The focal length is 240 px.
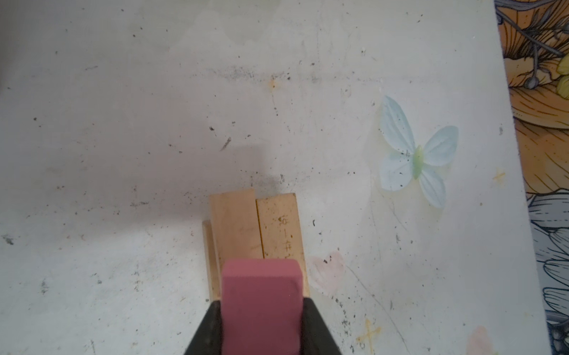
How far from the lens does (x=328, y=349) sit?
0.069 metres

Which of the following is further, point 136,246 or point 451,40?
point 451,40

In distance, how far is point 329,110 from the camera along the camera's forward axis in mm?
211

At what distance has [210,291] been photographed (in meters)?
0.158

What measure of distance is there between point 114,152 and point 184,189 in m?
0.047

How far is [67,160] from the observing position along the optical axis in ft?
0.433

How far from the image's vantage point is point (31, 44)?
12.9 cm

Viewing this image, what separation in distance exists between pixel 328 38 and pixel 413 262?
0.674 feet

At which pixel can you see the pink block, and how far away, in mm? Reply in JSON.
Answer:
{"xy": [259, 328], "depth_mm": 83}

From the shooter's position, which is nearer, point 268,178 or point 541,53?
point 268,178

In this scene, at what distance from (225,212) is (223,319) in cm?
5.3

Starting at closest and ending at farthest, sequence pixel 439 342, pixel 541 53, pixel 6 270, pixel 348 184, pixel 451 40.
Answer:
pixel 6 270 → pixel 348 184 → pixel 439 342 → pixel 451 40 → pixel 541 53

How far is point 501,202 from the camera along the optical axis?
296 millimetres

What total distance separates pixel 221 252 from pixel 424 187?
212mm

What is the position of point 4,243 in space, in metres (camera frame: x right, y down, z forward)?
(-0.154, 0.034, 0.117)

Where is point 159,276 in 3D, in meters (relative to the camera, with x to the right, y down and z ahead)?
(-0.081, 0.060, 0.148)

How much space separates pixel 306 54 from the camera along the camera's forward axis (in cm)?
20.6

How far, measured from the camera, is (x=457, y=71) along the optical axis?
0.284 m
